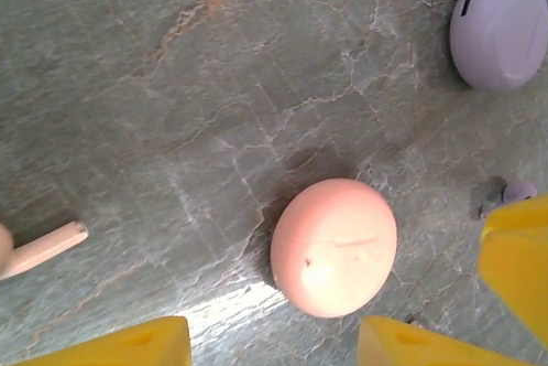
> Looking at the image, is the salmon-pink round plastic disc situated on the gripper's left or right?
[a] left
[b] right
[b]
> How deep is the salmon-pink round plastic disc relative to the fingertips, in the gripper's pointing direction?
[a] 13 cm
[b] 5 cm
[c] 8 cm
[d] 3 cm
[b]
